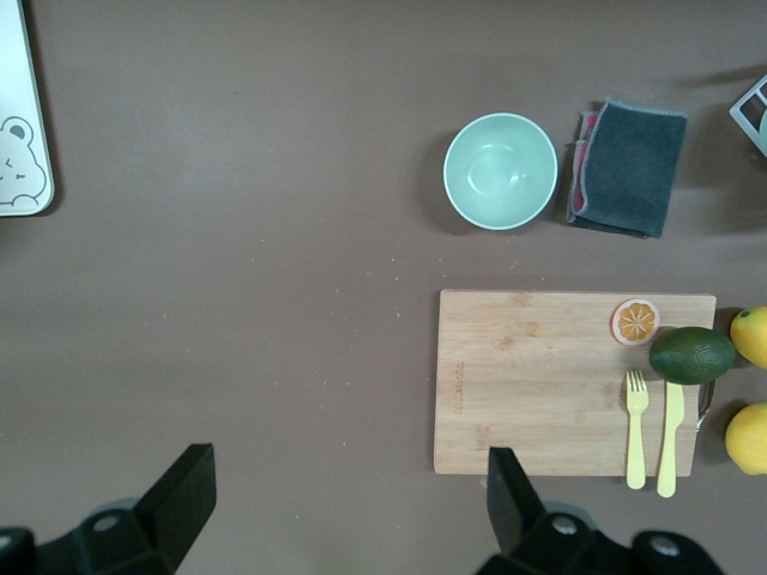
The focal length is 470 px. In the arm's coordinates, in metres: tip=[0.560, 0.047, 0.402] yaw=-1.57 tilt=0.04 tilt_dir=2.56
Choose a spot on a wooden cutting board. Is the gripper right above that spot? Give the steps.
Wooden cutting board: pixel (531, 362)
Where the gripper would land: (381, 288)
Offset right in the image ≈ 0.180 m
Offset up in the image ≈ -0.091 m
Image right, in the arm's axes = (cos(yaw), sin(yaw)) = (cos(-1.57), sin(-1.57)) = (0.001, -1.000)
Image up, in the arm's axes = (-sin(yaw), cos(yaw)) = (1.000, 0.001)
Move = offset right × image right + offset up × image up = 0.180 × (0.001, -1.000) + (-0.091) × (1.000, 0.001) = (-0.091, -0.180) m
New position = tip + move = (0.560, 0.047) + (-0.091, -0.180) = (0.469, -0.133) m
Distance to move = √((-0.091)² + (-0.180)²) = 0.202 m
Lined up (within 0.02 m)? 0.202 ≥ 0.02, so no
